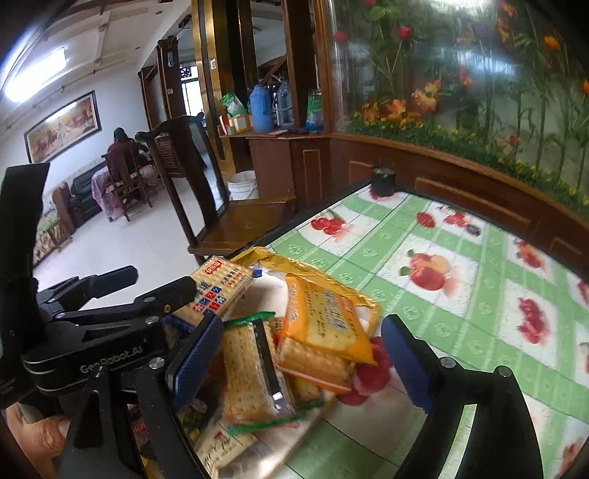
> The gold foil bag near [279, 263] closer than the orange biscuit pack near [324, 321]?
no
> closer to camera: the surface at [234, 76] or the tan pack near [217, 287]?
the tan pack near [217, 287]
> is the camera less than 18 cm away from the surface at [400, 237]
no
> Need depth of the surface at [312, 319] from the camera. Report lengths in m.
0.165 m
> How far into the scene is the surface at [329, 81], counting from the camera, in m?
1.013 m
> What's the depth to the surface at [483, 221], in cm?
37.7 cm
